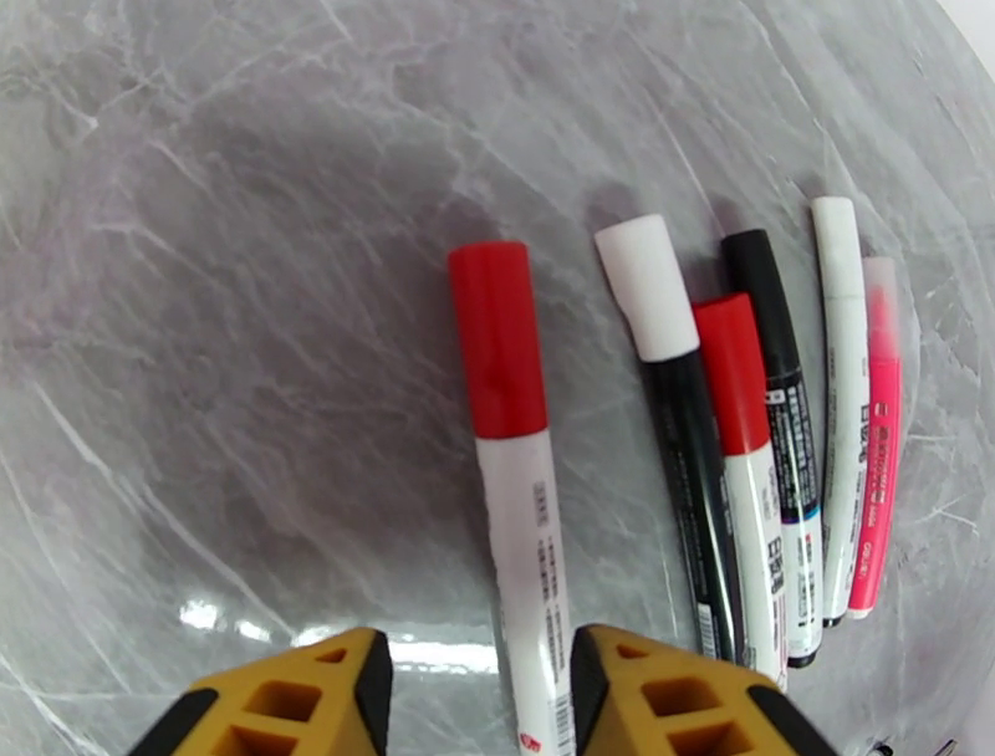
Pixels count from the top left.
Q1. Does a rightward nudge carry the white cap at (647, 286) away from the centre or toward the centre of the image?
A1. away from the centre

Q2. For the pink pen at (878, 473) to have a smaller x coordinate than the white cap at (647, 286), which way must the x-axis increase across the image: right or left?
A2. left

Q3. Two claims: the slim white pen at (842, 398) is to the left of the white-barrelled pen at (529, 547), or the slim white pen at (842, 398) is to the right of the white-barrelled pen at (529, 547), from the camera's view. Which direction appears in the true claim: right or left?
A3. right

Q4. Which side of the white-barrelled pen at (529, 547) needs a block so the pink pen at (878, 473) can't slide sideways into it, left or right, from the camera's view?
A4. right

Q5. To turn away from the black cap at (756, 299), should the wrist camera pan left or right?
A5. left

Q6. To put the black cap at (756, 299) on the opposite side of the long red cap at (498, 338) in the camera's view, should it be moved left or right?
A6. left

